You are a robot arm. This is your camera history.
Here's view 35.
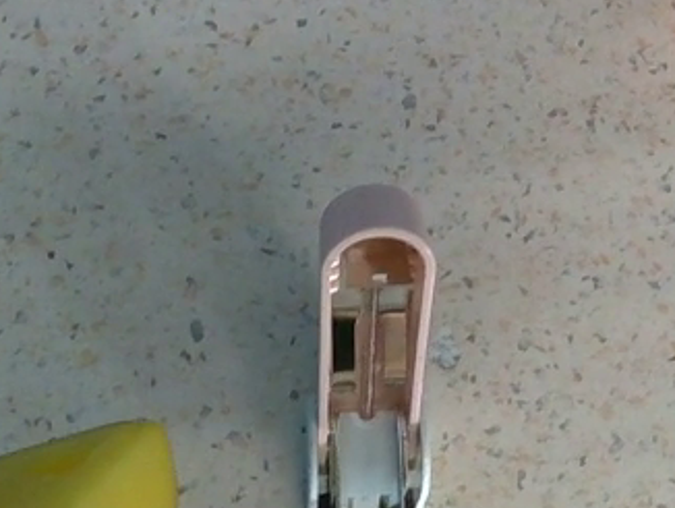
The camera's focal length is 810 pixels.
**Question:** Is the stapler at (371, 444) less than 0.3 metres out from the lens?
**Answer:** yes

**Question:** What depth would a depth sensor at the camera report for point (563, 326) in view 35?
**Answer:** approximately 0.216 metres

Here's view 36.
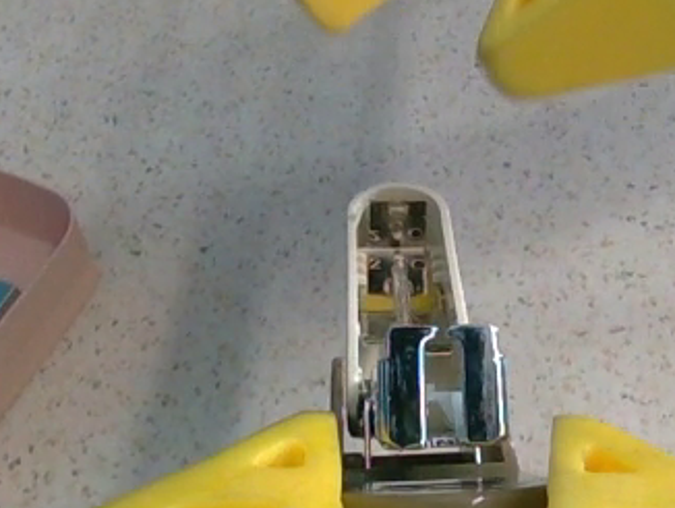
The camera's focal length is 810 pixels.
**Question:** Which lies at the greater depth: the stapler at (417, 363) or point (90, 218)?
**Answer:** point (90, 218)

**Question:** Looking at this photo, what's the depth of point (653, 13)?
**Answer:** approximately 0.119 metres

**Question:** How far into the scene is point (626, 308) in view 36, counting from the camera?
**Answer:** approximately 0.324 metres

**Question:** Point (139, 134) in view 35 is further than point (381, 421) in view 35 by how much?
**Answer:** approximately 0.035 metres

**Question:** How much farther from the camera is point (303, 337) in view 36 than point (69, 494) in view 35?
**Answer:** 0.265 metres

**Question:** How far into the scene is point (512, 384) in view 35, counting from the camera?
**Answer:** approximately 0.212 metres

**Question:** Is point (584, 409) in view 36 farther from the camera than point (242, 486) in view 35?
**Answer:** yes

